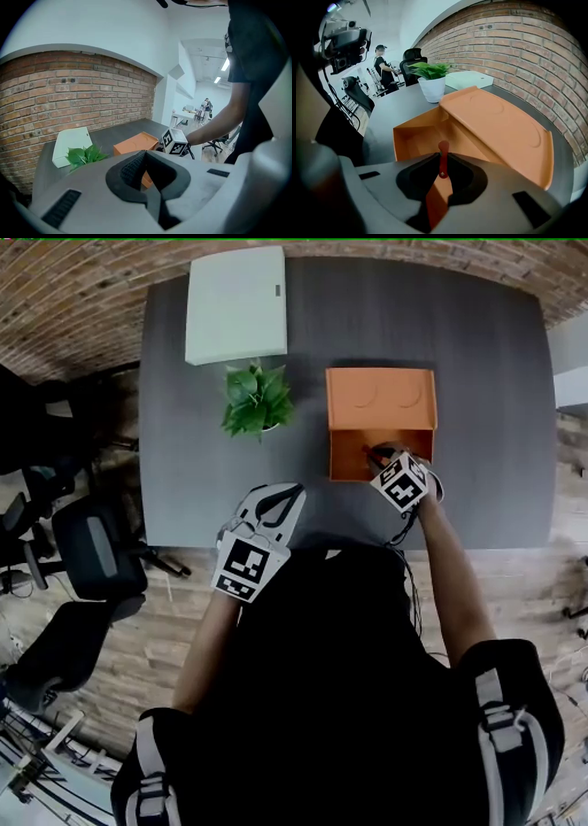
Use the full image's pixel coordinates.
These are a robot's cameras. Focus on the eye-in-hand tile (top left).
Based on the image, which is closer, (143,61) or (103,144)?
(103,144)

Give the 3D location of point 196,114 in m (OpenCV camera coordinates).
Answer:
(3.442, -0.126, 4.114)

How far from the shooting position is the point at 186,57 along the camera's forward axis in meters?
1.763

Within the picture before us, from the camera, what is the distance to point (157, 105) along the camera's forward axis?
1.165m

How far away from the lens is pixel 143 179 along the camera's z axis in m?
0.219

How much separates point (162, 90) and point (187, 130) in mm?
1209

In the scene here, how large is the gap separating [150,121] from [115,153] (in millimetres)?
699

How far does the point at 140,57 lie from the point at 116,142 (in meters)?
0.827

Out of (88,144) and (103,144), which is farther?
(103,144)

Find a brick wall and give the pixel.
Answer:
[82,92]

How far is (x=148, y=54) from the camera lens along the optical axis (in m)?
0.635

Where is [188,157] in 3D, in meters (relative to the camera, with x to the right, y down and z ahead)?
(0.291, 0.275, 0.383)

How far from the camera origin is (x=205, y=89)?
3.824 m

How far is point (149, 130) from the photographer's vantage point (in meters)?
0.722

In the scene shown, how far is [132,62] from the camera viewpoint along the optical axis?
1.909 feet

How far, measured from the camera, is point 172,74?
3.345 feet

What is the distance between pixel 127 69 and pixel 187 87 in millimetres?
2625

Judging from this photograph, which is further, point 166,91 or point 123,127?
point 166,91
